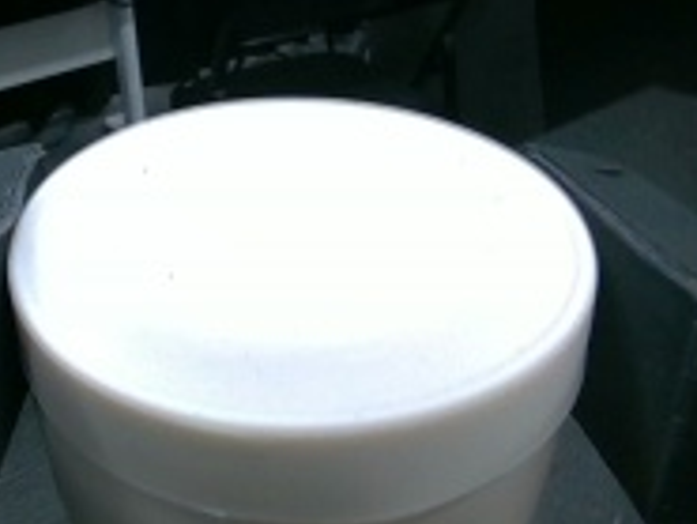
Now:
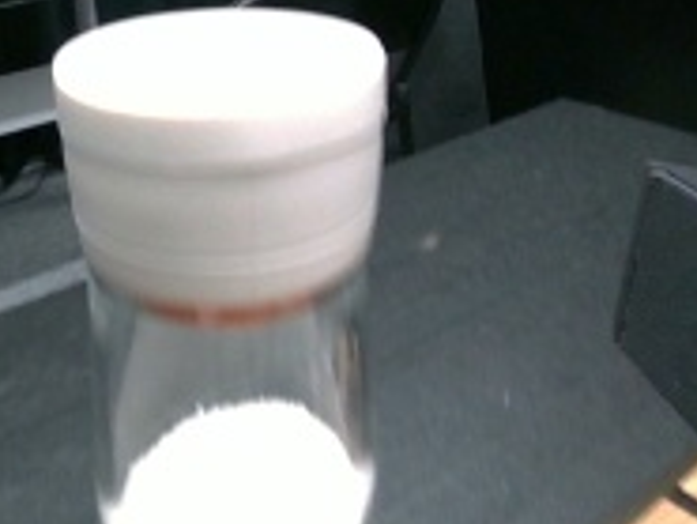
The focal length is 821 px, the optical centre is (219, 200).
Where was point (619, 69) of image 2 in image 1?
[691, 26]
